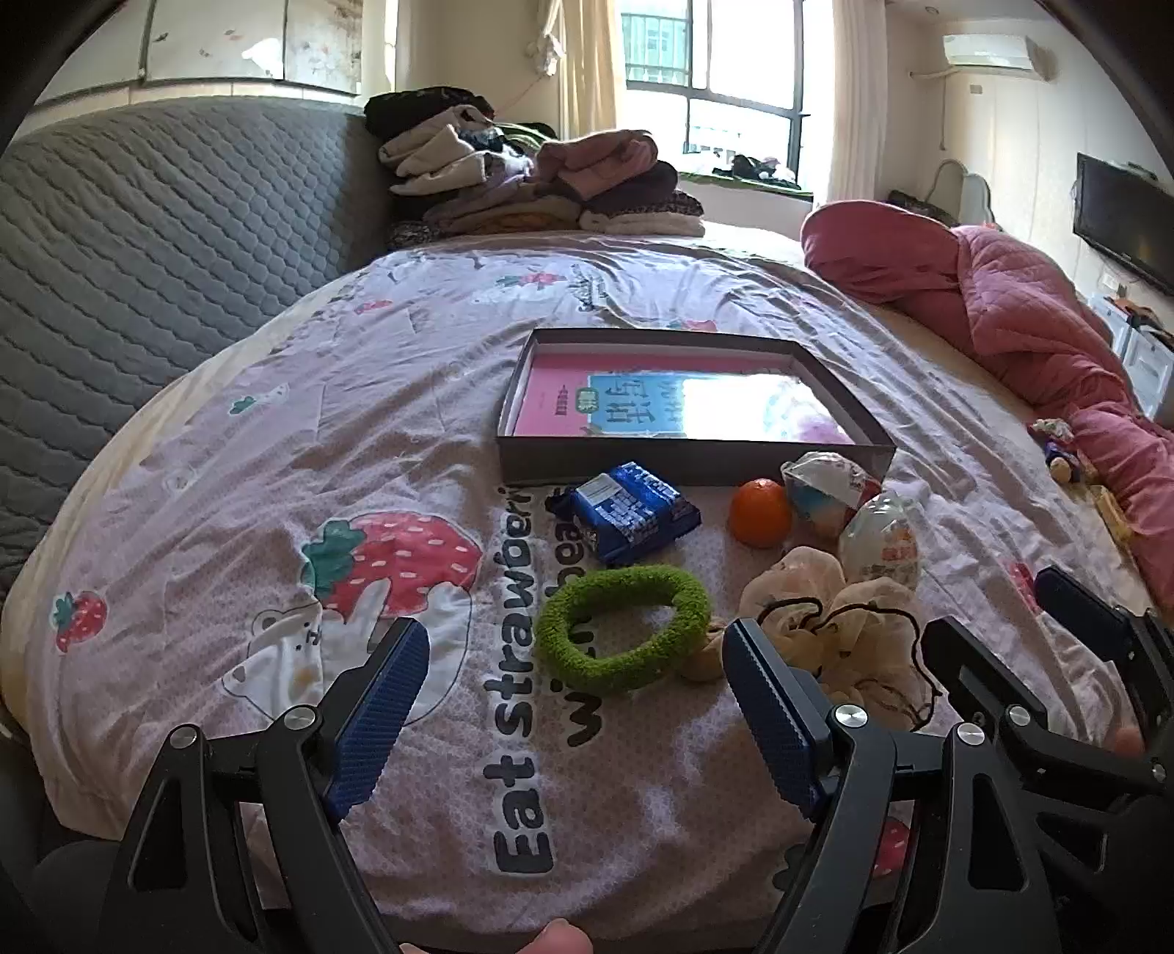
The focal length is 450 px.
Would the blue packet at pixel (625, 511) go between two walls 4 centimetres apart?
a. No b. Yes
a

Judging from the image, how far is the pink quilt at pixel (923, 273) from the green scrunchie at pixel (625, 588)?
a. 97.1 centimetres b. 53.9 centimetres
a

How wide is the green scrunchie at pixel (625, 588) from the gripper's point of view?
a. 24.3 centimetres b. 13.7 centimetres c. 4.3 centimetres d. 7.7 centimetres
d

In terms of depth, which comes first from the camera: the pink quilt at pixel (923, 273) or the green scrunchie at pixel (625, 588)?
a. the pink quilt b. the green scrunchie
b

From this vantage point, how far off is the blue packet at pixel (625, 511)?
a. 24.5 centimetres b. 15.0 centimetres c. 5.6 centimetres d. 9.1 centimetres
a

